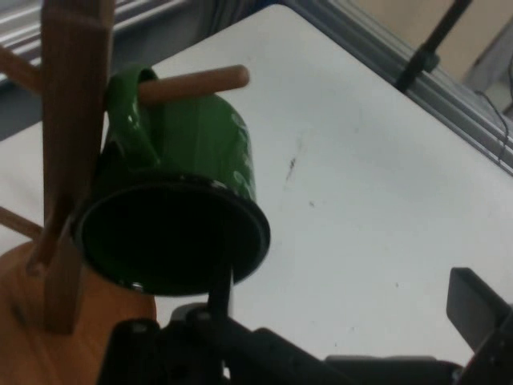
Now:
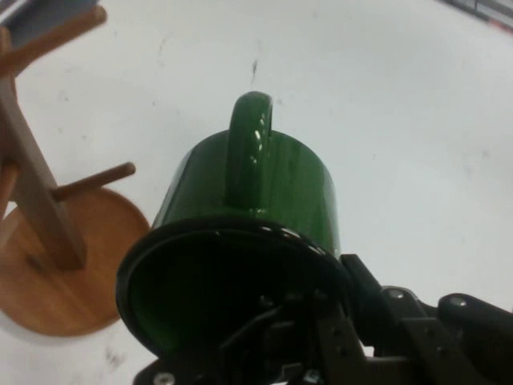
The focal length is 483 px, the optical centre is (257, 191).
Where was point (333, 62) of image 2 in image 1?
[368, 180]
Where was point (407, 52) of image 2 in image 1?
[440, 188]
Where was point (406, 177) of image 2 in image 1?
[428, 315]
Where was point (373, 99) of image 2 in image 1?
[403, 226]
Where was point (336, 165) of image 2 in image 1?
[358, 284]
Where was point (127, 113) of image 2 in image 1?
hidden
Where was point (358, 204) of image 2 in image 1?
[376, 332]
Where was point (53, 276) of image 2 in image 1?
[34, 335]
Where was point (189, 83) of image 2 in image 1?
hidden
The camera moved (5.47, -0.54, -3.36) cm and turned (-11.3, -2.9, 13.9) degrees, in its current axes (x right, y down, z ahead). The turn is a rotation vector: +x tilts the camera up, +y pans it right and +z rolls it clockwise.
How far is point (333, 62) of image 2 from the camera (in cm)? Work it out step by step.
Match in image 1: (368, 180)
Lens distortion: small
With the camera's turn undone = (368, 180) rotated by (11.3, 2.9, -13.9) degrees = (380, 52)
Parallax in x = 380 - 333 = 47 px
Pixels from centre = 380 - 257 = 123 px
Depth = (focal length * move right - pixels from centre * move ahead) / parallax = (483 * 5.47 - 123 * (-3.36)) / 47 = (2642.01 - (-413.28)) / 47 = 3055.29 / 47 = 65.0 cm
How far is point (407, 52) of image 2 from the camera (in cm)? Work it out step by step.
Match in image 1: (440, 188)
Lens distortion: small
With the camera's turn undone = (440, 188) rotated by (11.3, 2.9, -13.9) degrees = (456, 41)
Parallax in x = 456 - 407 = 49 px
Pixels from centre = 456 - 257 = 199 px
Depth = (focal length * move right - pixels from centre * move ahead) / parallax = (483 * 5.47 - 199 * (-3.36)) / 49 = (2642.01 - (-668.64)) / 49 = 3310.65 / 49 = 67.6 cm
